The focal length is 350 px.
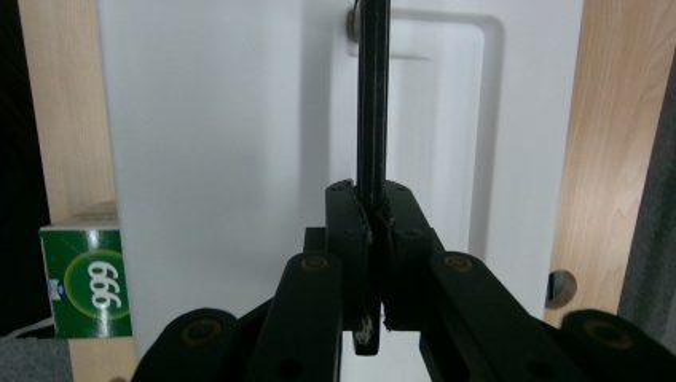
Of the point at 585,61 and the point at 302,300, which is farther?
the point at 585,61

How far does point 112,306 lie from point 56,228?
67 millimetres

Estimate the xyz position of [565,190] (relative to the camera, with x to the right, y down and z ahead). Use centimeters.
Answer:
(24.0, 0.0, 36.3)

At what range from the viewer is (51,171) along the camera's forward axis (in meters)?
0.296

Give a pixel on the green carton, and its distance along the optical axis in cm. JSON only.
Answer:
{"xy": [85, 282], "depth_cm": 24.6}

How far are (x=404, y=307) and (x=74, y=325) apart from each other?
0.916 feet

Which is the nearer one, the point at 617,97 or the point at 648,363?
the point at 648,363

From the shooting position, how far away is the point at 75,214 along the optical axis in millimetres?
306

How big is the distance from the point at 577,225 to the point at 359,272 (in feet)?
1.283

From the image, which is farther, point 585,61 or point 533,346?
point 585,61

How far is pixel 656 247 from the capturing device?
110.9cm

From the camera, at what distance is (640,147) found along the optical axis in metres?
0.365

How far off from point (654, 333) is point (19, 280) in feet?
5.600

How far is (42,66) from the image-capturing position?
0.278 metres

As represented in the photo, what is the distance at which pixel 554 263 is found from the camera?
1.249 feet

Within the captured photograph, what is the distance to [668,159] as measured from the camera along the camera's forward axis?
3.435ft

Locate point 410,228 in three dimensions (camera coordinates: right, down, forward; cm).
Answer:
(1.7, 0.9, 8.0)

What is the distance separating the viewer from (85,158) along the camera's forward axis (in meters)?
0.297
